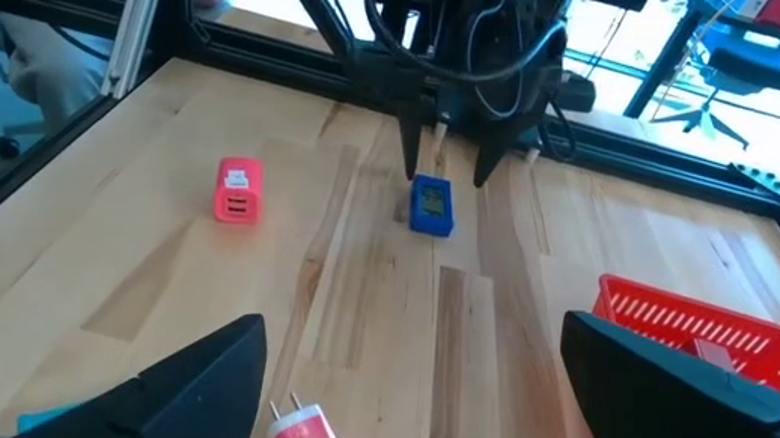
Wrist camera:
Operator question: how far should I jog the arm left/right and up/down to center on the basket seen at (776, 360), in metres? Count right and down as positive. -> (0.276, 0.143)
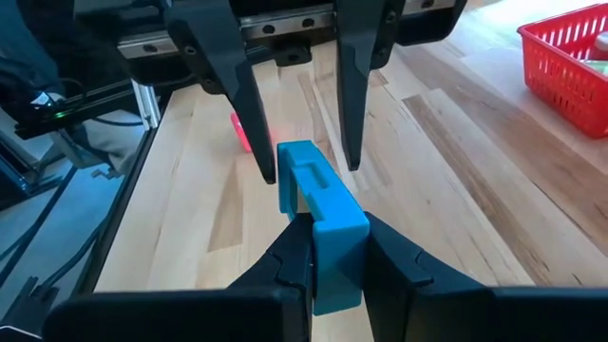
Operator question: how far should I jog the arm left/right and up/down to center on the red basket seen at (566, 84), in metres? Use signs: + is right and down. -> (0.191, -0.035)
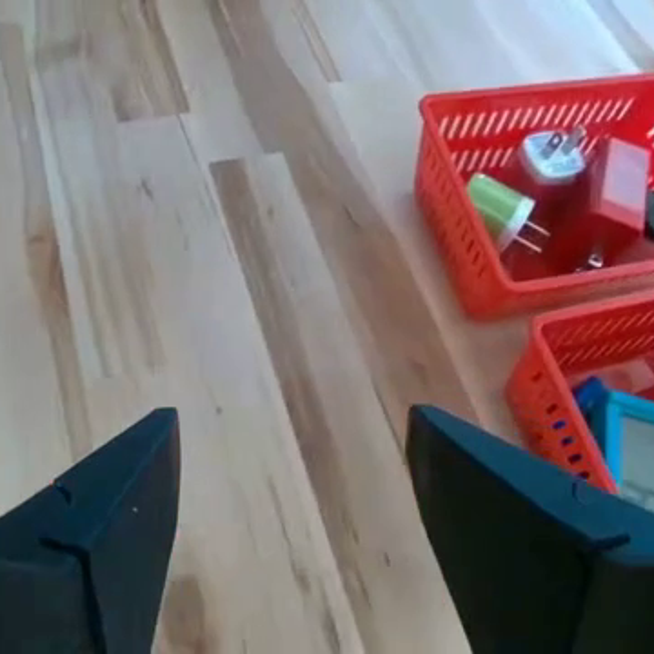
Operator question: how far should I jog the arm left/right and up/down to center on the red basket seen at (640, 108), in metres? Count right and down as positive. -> (0.207, -0.055)
